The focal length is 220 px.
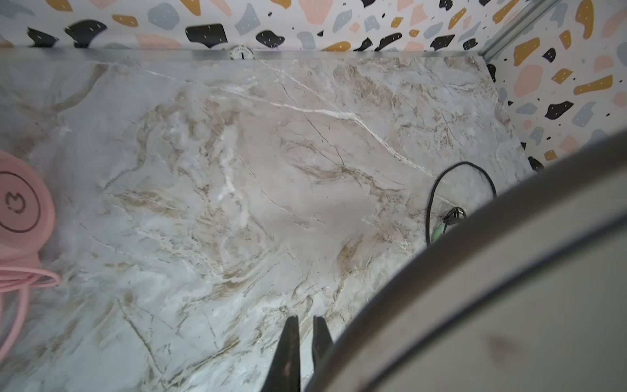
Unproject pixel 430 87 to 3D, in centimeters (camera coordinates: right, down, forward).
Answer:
(25.5, -23.3, 46.2)

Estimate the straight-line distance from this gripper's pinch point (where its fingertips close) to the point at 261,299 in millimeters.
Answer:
204

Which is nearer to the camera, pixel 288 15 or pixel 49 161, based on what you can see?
pixel 49 161

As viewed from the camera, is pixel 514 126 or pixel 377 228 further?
pixel 514 126

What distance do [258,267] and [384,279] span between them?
7.39 inches

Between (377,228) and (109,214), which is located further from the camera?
(377,228)

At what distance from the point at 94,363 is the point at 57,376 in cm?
3.0

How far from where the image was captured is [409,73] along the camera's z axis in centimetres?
45.4

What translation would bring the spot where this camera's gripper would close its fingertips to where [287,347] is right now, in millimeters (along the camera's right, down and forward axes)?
(-7, -6, -18)

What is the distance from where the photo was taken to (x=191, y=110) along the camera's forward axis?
31.0 cm

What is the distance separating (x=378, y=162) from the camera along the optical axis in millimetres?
379

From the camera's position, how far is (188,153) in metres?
0.30

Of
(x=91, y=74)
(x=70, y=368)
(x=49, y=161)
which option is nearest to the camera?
(x=70, y=368)

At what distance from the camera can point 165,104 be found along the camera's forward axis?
0.30 metres

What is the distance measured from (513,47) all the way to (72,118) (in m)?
0.87

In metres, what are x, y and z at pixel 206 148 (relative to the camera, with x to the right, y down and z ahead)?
(-0.142, -0.075, 0.304)

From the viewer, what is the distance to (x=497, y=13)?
0.47 metres

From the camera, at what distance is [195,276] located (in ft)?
0.87

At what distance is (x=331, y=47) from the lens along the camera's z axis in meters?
0.43

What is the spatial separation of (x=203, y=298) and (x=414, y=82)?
0.52 metres

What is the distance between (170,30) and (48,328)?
0.37 m

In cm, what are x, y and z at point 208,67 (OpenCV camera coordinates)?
(-15.2, -19.6, 33.2)

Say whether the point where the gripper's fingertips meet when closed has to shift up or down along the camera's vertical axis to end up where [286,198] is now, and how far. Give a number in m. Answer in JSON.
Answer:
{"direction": "up", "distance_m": 0.061}

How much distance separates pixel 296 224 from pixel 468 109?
458mm

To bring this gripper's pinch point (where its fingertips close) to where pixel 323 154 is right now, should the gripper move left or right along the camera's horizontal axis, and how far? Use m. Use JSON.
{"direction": "right", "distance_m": 0.022}

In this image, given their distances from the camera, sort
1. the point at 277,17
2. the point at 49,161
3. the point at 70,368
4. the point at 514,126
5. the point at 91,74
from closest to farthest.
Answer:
the point at 70,368
the point at 49,161
the point at 91,74
the point at 277,17
the point at 514,126

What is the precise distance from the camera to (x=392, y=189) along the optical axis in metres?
0.37
